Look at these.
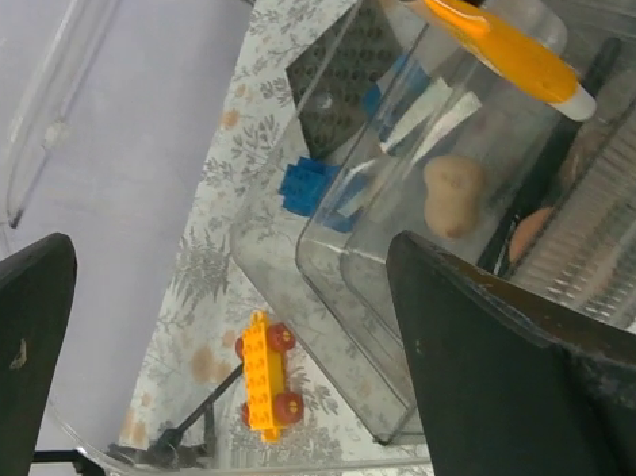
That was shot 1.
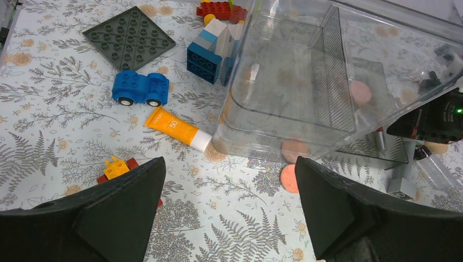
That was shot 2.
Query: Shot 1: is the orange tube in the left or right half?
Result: right
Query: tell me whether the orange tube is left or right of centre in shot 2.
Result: left
